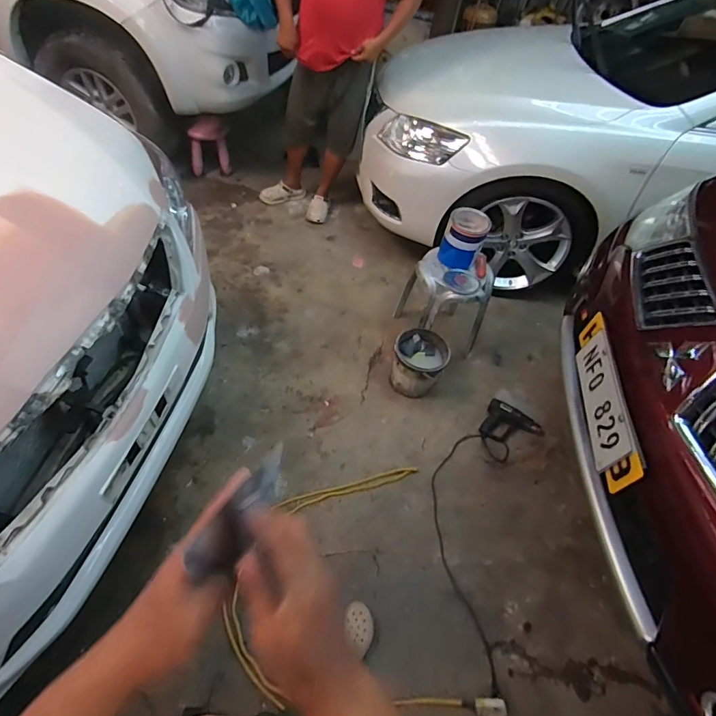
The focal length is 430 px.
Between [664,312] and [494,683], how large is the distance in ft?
3.912

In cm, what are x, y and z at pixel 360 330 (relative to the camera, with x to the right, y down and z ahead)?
(1.0, -14.9, 221.4)

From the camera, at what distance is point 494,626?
144.2 centimetres

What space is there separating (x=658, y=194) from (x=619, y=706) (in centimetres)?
194.3

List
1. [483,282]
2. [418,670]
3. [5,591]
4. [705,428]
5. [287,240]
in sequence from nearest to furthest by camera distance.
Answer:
[5,591]
[705,428]
[418,670]
[483,282]
[287,240]

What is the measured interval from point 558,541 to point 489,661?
520 millimetres

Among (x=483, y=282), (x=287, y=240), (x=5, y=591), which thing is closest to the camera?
(x=5, y=591)

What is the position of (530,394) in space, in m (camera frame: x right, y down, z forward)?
(0.809, 0.169, 2.027)

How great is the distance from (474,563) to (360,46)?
230.0 cm

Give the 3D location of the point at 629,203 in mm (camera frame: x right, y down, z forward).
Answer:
(1246, -714, 1949)

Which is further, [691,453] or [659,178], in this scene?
[659,178]

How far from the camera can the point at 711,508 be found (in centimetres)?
90.2

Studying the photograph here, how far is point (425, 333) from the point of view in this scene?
192.9 cm

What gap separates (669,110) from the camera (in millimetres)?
1841

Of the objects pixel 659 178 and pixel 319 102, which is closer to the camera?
pixel 659 178

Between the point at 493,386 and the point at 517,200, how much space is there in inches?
36.40

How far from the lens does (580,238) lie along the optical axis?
82.89 inches

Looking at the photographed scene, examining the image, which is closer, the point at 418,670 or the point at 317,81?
the point at 418,670

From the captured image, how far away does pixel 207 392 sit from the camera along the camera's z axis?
1891 millimetres

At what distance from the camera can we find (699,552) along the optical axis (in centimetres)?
91.3

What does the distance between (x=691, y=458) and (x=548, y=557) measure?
876mm

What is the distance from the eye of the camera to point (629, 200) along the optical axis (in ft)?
6.395

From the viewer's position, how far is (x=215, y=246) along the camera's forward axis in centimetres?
249.9
